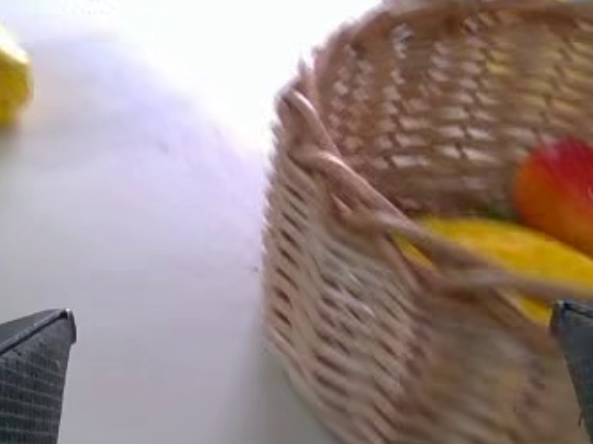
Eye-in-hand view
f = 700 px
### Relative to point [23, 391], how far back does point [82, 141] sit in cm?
30.3 cm

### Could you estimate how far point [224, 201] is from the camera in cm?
34.7 cm

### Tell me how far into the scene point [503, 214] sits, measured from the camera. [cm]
33.9 cm

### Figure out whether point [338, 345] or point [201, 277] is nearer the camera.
point [338, 345]

